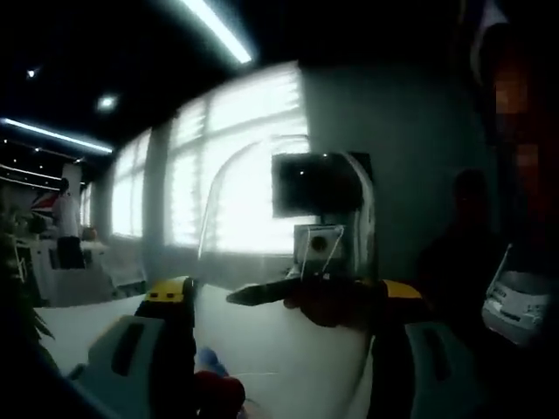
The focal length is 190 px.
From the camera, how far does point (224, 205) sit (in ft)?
5.31

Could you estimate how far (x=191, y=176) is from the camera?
180.7 centimetres

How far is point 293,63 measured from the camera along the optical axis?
5.043 ft

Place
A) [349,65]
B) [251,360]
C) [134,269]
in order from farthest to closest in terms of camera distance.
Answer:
[134,269]
[349,65]
[251,360]

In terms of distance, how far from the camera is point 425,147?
1.01 metres

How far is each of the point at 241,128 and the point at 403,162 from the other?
1440mm

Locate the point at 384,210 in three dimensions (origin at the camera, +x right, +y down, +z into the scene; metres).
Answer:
(0.668, 0.054, 1.101)

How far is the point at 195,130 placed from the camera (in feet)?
6.21

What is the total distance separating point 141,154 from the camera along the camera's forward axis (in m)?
2.29

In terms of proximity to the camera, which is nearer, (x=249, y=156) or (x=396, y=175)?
(x=396, y=175)

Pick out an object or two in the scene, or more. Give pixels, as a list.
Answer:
- clear dome cover (227,200)

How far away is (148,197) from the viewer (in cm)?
205.2

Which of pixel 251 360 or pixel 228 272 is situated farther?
pixel 228 272

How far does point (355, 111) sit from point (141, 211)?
2.89 metres

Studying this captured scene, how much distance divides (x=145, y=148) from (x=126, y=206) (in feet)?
3.41

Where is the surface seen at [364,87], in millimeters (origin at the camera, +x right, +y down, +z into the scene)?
(682, -975, 1241)

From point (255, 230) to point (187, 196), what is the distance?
907mm

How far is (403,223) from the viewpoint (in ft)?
3.40
